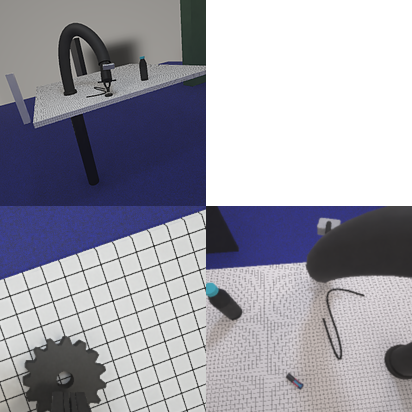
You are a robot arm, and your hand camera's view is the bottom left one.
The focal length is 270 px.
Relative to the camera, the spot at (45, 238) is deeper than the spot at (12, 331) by 75 centimetres.
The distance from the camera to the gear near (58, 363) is 13 centimetres.
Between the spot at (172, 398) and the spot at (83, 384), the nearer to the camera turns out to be the spot at (83, 384).
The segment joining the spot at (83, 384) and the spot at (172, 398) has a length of 5 centimetres.
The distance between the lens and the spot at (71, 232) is 91 centimetres.
